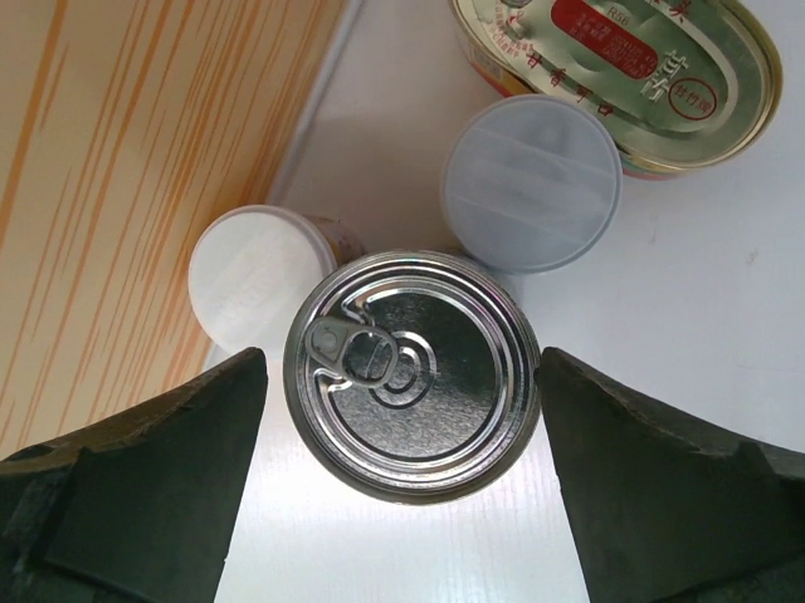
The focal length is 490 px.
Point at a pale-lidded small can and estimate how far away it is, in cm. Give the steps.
Location: (531, 184)
Endpoints: (456, 142), (605, 228)
Size in the image = sqrt((605 - 456)^2 + (228 - 142)^2) = 172 px
Actual size ≈ 6.5 cm
Depth = focal length * actual size / size in the image = 490 * 6.5 / 172 = 18.5 cm
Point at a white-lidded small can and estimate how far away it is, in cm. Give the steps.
Location: (252, 283)
Endpoints: (209, 337), (294, 212)
Size in the image = sqrt((294 - 209)^2 + (337 - 212)^2) = 151 px
Actual size ≈ 6.6 cm
Depth = focal length * actual size / size in the image = 490 * 6.6 / 151 = 21.4 cm
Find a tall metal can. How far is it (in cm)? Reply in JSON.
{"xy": [413, 369], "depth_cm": 16.4}
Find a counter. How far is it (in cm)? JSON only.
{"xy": [126, 163], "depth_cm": 16.4}
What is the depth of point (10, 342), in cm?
15.2
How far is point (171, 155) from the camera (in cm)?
18.3
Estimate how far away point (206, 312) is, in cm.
21.0
